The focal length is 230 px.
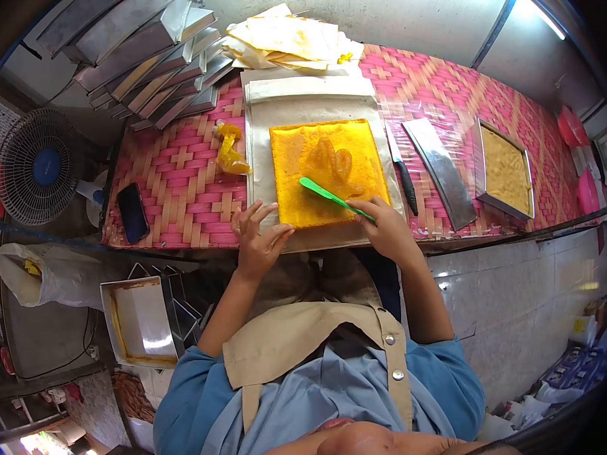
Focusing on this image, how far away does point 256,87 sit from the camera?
46.2cm

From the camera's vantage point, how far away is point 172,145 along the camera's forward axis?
48.9cm

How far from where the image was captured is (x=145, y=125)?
0.50 meters

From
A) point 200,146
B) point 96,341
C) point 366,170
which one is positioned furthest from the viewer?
point 96,341

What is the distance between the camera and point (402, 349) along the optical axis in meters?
0.24

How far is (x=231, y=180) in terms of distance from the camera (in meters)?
0.47

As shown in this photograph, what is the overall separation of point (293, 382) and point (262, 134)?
1.532 ft

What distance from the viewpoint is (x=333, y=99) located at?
478mm

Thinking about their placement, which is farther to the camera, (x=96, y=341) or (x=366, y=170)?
(x=96, y=341)

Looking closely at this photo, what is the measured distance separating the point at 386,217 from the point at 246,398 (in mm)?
309

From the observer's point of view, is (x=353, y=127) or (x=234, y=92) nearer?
(x=353, y=127)

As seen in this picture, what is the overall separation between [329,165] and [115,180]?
0.57 m

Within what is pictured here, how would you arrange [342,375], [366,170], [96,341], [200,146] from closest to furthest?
[342,375] → [366,170] → [200,146] → [96,341]

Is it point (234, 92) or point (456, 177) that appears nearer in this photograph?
point (456, 177)

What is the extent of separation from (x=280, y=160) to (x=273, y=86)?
7.72 inches

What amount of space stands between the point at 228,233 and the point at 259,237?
0.11 m

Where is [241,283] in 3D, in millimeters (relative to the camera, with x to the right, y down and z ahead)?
(-108, 101, 395)

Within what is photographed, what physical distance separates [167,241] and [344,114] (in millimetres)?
493

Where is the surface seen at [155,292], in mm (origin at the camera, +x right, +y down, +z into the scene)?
(-372, 170, 486)

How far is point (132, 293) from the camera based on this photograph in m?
0.48

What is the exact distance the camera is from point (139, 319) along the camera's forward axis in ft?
1.55

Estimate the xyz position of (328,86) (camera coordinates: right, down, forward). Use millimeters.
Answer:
(66, -331, 473)

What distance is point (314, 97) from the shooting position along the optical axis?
18.69 inches
